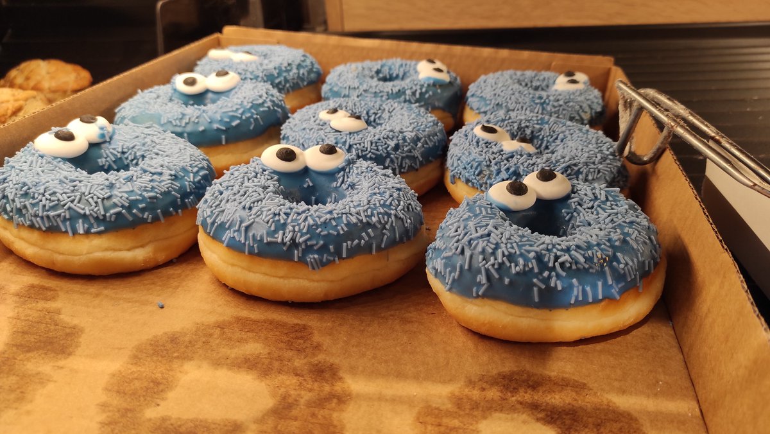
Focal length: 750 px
### How about the donut located at (546, 260), does it exceed 4 cm across? Yes or no?
Yes.

### Need the closer of the donut located at (546, 260) and the white candy eye located at (61, 143) to the camera.
I'd say the donut.

### How far apart are the candy eye located at (511, 196) and the white candy eye located at (61, 143) in real space, point to point?
Approximately 18.5 cm.

### Please estimate the real-world length of the candy eye located at (511, 196), taking its longest visible dimension.
Looks like 1.9 cm.

